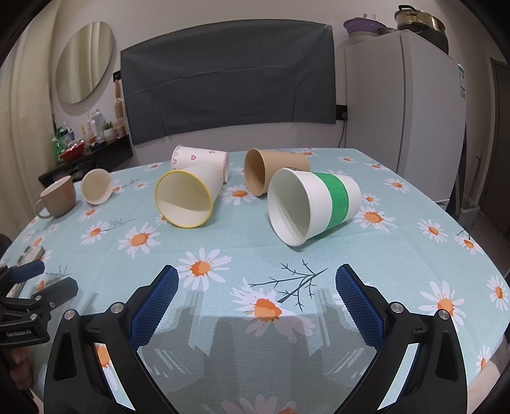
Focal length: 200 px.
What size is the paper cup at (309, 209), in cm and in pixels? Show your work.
Physical size ≈ 10.0 cm
Edge pixels: (267, 204), (354, 215)
Apparent size = √((354 - 267)² + (215 - 204)²) = 88 px
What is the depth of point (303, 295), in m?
0.148
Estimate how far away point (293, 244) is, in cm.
19.7
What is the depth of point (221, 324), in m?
0.129
